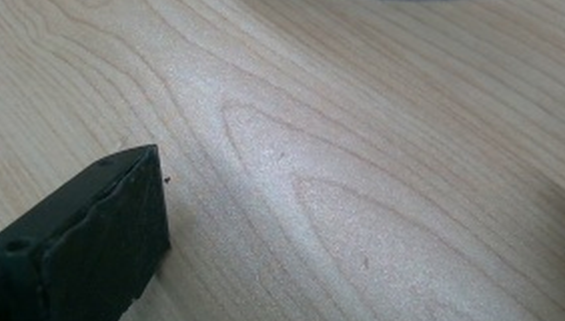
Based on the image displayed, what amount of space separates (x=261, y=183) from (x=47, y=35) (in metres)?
0.079

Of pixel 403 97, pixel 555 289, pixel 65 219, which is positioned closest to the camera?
pixel 65 219

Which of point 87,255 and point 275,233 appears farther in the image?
point 275,233

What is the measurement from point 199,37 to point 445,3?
2.82 inches

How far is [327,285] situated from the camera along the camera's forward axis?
9.2 cm

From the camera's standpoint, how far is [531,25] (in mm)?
114

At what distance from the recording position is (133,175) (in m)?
0.074

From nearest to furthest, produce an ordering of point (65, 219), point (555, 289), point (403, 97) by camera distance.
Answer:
point (65, 219) → point (555, 289) → point (403, 97)

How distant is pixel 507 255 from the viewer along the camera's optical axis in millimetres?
90

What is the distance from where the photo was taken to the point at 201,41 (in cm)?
12.3

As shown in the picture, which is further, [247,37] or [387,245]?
[247,37]

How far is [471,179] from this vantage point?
9.8 centimetres

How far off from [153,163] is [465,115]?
2.91 inches

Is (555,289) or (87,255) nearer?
(87,255)

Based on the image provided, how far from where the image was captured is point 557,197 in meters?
0.094

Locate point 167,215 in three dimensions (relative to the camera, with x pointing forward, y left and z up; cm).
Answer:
(9.6, 2.4, -1.1)

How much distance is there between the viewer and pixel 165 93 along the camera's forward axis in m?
0.117

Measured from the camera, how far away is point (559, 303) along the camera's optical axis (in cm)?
8.5

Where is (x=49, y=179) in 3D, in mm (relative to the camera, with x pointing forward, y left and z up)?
(110, 55, -4)

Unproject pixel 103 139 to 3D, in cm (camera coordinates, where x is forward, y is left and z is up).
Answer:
(11.3, 4.4, 0.5)

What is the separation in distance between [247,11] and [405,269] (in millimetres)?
83

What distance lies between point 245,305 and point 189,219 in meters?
0.023

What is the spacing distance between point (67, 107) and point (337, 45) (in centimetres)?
7.3
